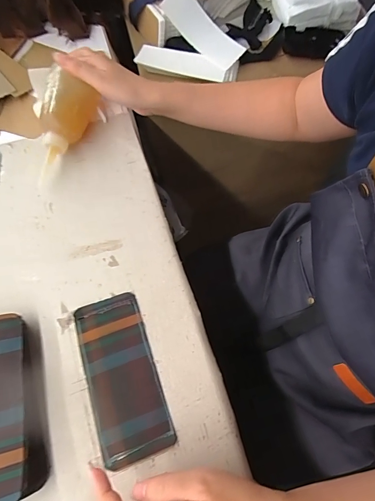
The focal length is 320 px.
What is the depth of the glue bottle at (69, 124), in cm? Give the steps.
Endpoints: (97, 92), (42, 180)
True size ≈ 14.0 cm
Size in the image = sqrt((97 - 42)^2 + (180 - 92)^2) = 104 px
Depth = focal length * true size / size in the image = 320 * 14.0 / 104 = 43.1 cm
